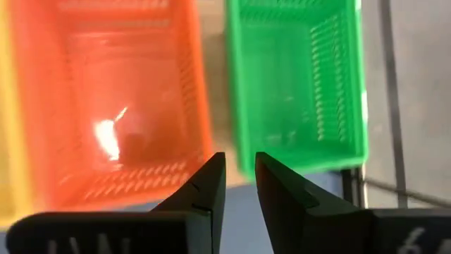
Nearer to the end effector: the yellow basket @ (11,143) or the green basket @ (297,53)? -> yellow basket
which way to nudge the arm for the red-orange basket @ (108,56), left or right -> left
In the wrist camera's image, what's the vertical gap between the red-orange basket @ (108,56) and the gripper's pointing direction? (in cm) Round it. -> 4 up
